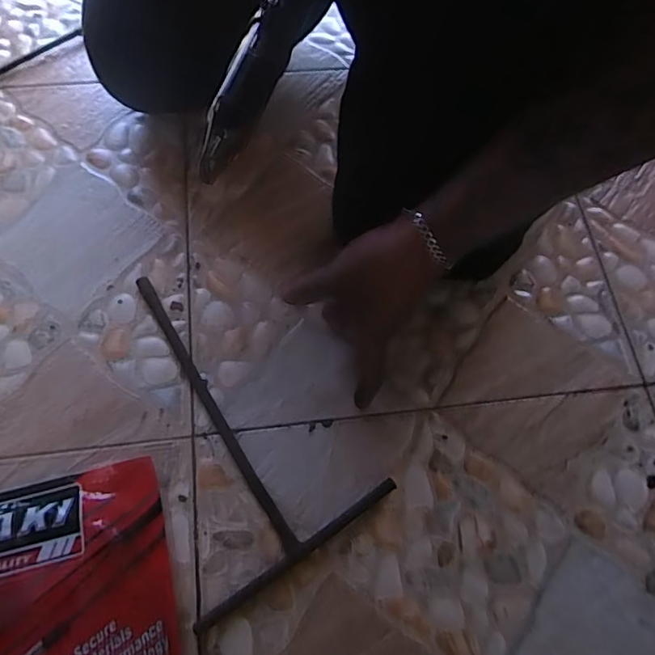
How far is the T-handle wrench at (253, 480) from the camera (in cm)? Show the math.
Edge pixels: (142, 276), (202, 634)
True size parallel to the image plane ≈ 30.3 cm
Apparent size = √((202 − 142)² + (634 − 276)²) = 363 px
Focal length ≈ 520 px
Depth = focal length × true size ÷ apparent size = 520 × 30.3 ÷ 363 = 43.4 cm
